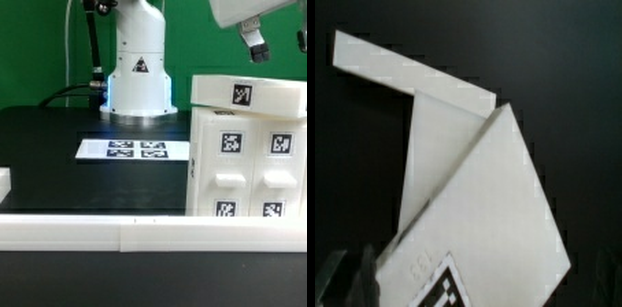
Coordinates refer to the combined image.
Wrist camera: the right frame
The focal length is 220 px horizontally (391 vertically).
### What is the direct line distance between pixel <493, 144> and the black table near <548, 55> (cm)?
21.8 cm

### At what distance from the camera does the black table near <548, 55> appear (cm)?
28.9 cm

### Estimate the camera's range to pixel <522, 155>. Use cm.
10.7 cm

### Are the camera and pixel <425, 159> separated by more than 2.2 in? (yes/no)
yes

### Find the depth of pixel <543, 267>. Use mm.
111 mm

